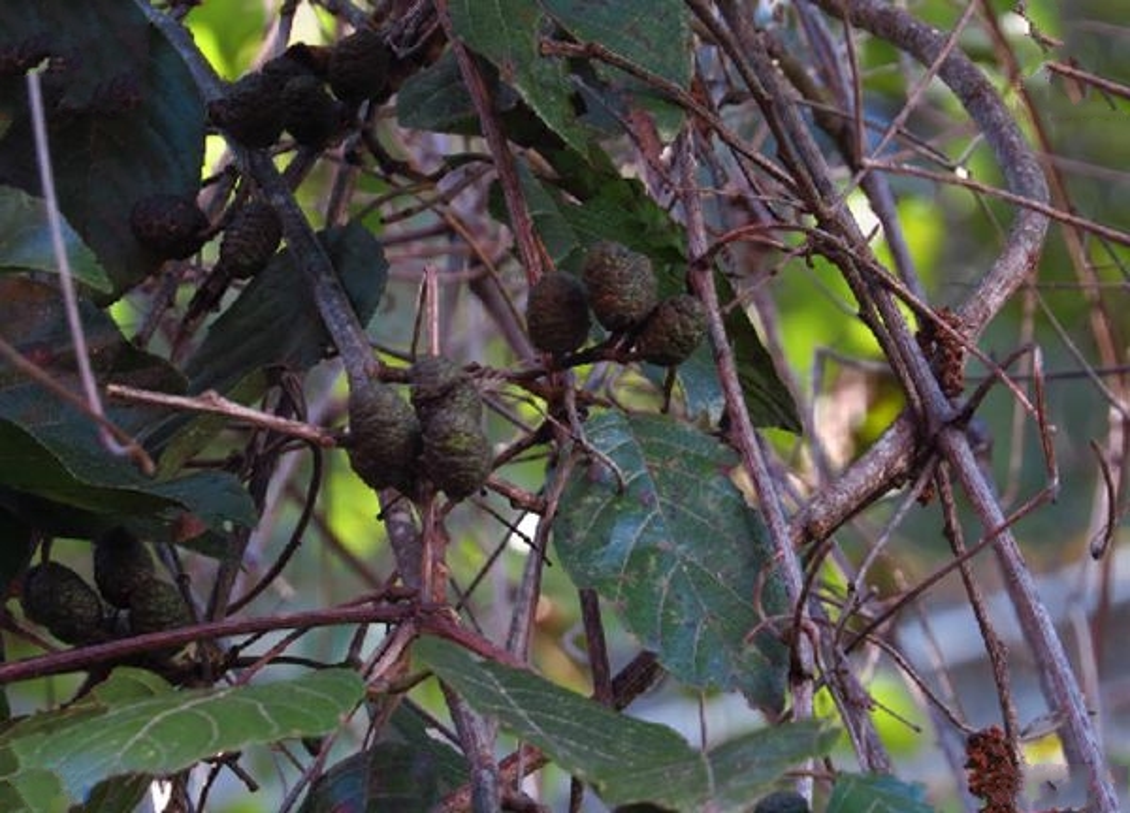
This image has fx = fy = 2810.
> Could you figure out which of the thin twig at (225, 411) and pixel (451, 108) is farther away? Use a full sentence.
Comparing the thin twig at (225, 411) with pixel (451, 108), the object at greater depth is pixel (451, 108).
> Depth of the cone cluster on twig at (614, 307) from the viewer? Roughly is fine. Use a full sentence.
The camera is separated from the cone cluster on twig at (614, 307) by 0.56 meters.
> For this image, is the camera closer to the green leaf at (677, 552) or not, when compared with pixel (183, 145)? True or false?
True
> Measure the thin twig at (225, 411) to the green leaf at (677, 552), straight line. Roughly is fine. Use a full sentence.
The direct distance between the thin twig at (225, 411) and the green leaf at (677, 552) works out to 0.10 meters.
> Can you tell how far the brown seed cone at (383, 437) is from the camera? Roughly is fine. Use a full sentence.
The estimated depth of the brown seed cone at (383, 437) from the camera is 0.53 meters.
> Say how far the brown seed cone at (383, 437) is from the cone cluster on twig at (614, 307). Roughly is fine. Use a full sentence.
Between the brown seed cone at (383, 437) and the cone cluster on twig at (614, 307), the distance is 0.06 meters.
> I want to know how far pixel (144, 117) is from the camera. Roughly is fine. Use a full sentence.
Along the camera's viewing axis, pixel (144, 117) is 0.67 meters out.
> Looking at this photo, what's the depth of pixel (646, 473)? Roughly is fine. Use a full sentence.
The camera's distance to pixel (646, 473) comes out to 0.58 meters.
